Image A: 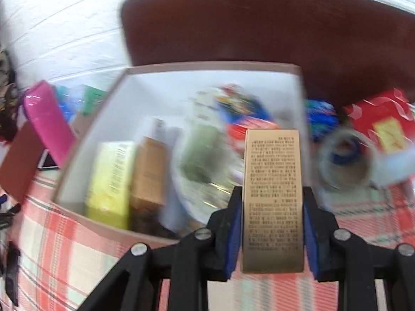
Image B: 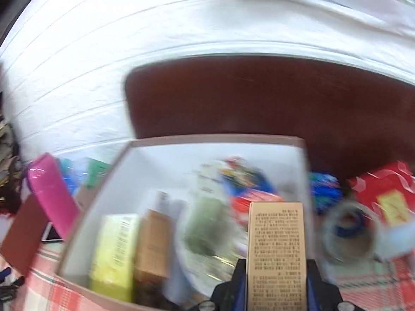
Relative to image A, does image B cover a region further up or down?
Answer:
up
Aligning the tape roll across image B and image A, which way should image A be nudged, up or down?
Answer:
down
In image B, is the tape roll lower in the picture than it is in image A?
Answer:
yes
